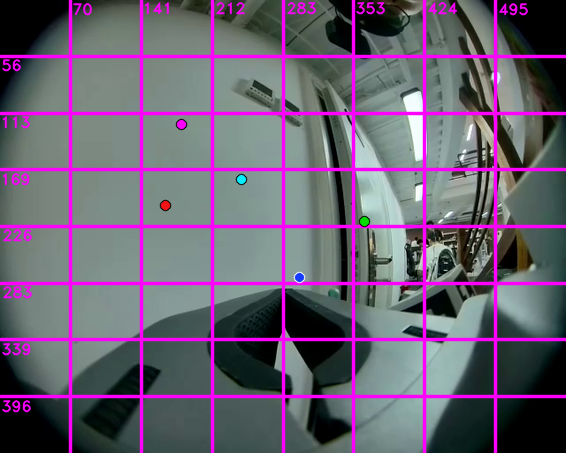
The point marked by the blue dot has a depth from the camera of 29.3 centimetres.
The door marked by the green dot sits 42.1 centimetres from the camera.
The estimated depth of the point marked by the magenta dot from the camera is 16.7 centimetres.
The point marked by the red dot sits 15.2 centimetres from the camera.
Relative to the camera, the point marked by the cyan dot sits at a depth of 23.5 centimetres.
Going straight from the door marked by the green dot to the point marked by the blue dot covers 30.6 centimetres.
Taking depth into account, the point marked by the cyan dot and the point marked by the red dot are 13.5 centimetres apart.
